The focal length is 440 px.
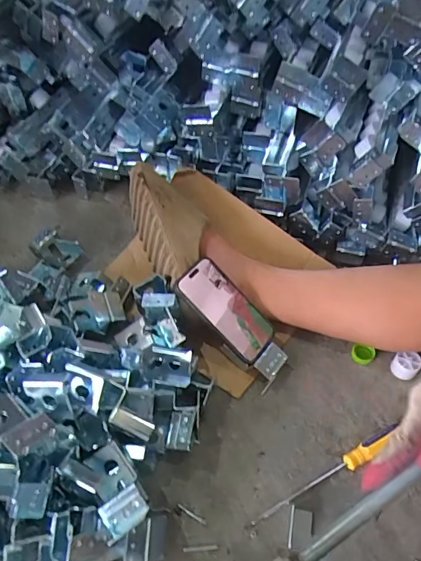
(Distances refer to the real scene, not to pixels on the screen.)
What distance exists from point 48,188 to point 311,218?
0.493 m

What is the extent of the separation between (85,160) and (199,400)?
1.690 ft

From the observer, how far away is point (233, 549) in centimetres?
46.4

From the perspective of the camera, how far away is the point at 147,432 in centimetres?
47.3

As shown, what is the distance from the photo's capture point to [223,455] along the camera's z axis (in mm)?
530

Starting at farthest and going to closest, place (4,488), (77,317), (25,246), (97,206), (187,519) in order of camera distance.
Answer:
(97,206)
(25,246)
(77,317)
(187,519)
(4,488)

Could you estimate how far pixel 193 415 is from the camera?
52.4 centimetres

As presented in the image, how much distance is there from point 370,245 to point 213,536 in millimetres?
477

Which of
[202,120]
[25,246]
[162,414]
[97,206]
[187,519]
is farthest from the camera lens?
[97,206]

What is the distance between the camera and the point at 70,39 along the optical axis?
27.12 inches

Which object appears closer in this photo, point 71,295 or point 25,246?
point 71,295

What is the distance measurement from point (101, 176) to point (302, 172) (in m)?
0.368

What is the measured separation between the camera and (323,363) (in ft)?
1.998

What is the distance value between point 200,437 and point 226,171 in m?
0.435

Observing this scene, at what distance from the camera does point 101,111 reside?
35.05 inches

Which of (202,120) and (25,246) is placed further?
(25,246)

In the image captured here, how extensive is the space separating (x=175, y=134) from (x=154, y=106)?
8.6 centimetres

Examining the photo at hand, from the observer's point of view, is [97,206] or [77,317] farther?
[97,206]

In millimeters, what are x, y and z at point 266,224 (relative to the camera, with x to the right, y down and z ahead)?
(87, -86, 685)

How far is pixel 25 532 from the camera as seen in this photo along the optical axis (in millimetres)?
427

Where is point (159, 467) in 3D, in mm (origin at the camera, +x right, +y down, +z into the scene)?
(-62, 227, 523)

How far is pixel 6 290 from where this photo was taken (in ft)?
2.081

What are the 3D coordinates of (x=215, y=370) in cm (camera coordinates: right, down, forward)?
(0.7, 12.5, 60.7)
